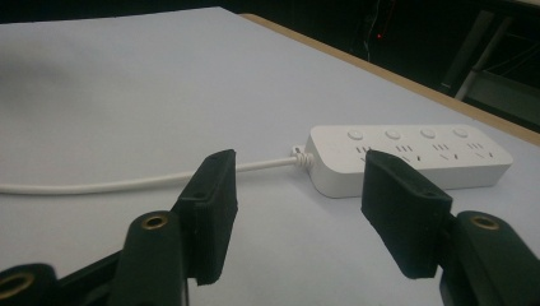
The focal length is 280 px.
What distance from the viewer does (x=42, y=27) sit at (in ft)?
1.468

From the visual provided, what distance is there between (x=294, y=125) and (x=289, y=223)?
0.450ft

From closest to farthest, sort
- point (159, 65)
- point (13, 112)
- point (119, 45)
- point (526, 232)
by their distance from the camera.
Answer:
point (526, 232) < point (13, 112) < point (159, 65) < point (119, 45)

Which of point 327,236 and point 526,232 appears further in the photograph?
point 526,232

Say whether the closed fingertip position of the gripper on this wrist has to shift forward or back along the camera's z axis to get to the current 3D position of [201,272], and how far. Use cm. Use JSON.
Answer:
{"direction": "back", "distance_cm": 4.1}

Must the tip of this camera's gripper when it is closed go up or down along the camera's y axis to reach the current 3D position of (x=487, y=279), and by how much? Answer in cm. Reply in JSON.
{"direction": "down", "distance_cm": 1.7}

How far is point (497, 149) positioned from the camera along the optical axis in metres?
0.277

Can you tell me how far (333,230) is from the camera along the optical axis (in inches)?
8.62

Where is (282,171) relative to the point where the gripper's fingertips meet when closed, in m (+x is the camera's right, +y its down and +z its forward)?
(0.003, 0.011, 0.149)

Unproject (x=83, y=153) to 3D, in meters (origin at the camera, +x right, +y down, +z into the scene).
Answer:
(-0.167, 0.001, 0.246)

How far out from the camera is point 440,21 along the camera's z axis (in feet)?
4.664

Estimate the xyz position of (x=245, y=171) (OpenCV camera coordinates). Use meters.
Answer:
(-0.022, 0.017, 0.255)

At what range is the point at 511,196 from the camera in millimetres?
275

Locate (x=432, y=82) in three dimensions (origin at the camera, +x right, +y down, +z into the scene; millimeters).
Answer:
(913, -395, 1542)

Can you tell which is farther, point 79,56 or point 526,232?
point 79,56

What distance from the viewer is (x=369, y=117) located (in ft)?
1.160

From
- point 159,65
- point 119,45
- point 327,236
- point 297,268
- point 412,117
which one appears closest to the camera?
point 297,268

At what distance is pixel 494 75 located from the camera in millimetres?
1346

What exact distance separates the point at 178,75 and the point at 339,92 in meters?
0.228

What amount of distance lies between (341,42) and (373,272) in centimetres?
183.0

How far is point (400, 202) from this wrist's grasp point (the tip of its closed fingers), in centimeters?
4.5

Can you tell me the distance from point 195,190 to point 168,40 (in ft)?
1.569

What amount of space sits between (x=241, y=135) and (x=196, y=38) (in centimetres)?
29.3

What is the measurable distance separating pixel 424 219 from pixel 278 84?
13.67 inches

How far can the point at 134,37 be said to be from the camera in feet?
1.528

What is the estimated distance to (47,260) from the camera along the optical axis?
171 mm
